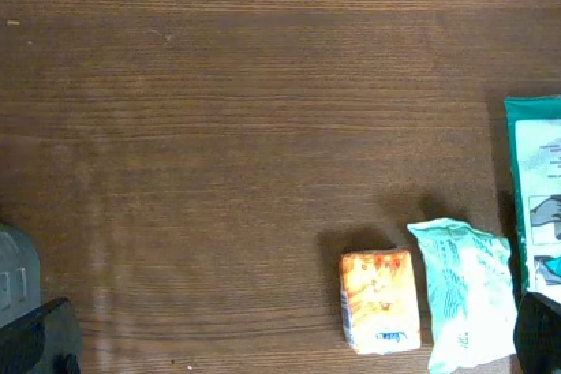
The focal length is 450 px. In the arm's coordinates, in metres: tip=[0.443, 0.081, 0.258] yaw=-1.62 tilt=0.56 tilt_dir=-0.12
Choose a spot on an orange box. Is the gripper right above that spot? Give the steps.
Orange box: pixel (378, 292)
Where the gripper would land: (284, 238)
Error right in the image ≈ 0.072 m
Error up in the image ≈ -0.039 m
Image right, in the arm's axes = (cos(yaw), sin(yaw)) = (cos(-1.62), sin(-1.62)) = (-0.049, -0.999)
Image up, in the arm's axes = (-sin(yaw), cos(yaw)) = (0.999, -0.049)
Move = error right · image right + error up · image up = 0.072 · (-0.049, -0.999) + (-0.039) · (0.999, -0.049) = (-0.042, -0.070) m
New position = tip + move = (0.443, 0.081) + (-0.042, -0.070) = (0.401, 0.011) m
Length of the move = √((-0.042)² + (-0.070)²) = 0.082 m
Lined up (within 0.02 m)? 0.082 ≥ 0.02, so no
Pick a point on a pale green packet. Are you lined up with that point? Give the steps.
Pale green packet: pixel (470, 287)
Where the gripper would land: (284, 238)
Error right in the image ≈ 0.136 m
Error up in the image ≈ -0.030 m
Image right, in the arm's axes = (cos(yaw), sin(yaw)) = (cos(-1.62), sin(-1.62)) = (-0.049, -0.999)
Image up, in the arm's axes = (-sin(yaw), cos(yaw)) = (0.999, -0.049)
Move = error right · image right + error up · image up = 0.136 · (-0.049, -0.999) + (-0.030) · (0.999, -0.049) = (-0.037, -0.134) m
New position = tip + move = (0.443, 0.081) + (-0.037, -0.134) = (0.406, -0.053) m
Length of the move = √((-0.037)² + (-0.134)²) = 0.139 m
Lined up (within 0.02 m)? 0.139 ≥ 0.02, so no
